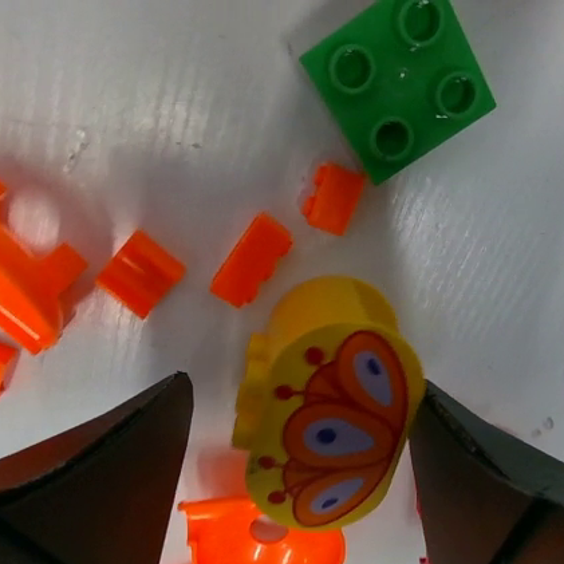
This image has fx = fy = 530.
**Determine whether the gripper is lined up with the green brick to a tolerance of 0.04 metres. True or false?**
false

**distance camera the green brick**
The depth is 0.108 metres.

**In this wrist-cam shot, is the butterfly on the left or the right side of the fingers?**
Right, I think.

